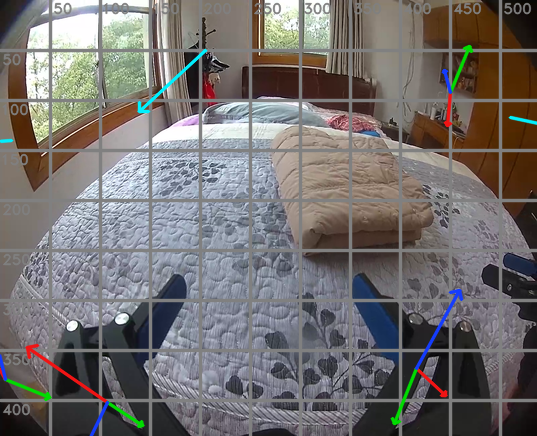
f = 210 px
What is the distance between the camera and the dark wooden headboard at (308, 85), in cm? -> 231.3 centimetres
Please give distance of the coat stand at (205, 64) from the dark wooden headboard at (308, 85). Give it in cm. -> 139.2 centimetres
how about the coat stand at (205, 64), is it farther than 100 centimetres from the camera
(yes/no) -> Yes
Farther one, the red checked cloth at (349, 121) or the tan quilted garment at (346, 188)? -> The red checked cloth
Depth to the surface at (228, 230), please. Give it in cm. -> 33.1 centimetres
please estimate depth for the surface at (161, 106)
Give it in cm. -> 157.0 centimetres
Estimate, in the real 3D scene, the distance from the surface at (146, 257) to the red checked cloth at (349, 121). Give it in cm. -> 187.6 centimetres
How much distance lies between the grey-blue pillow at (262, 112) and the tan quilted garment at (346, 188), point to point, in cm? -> 94.8 centimetres
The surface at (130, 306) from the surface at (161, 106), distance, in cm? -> 200.7 centimetres
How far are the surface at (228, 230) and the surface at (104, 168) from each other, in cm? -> 144.4 centimetres
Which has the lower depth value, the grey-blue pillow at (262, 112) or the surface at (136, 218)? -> The surface at (136, 218)
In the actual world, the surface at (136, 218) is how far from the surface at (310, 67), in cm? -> 284.5 centimetres
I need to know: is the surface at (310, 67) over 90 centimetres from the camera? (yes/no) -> Yes
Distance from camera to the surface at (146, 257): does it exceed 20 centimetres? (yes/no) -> Yes
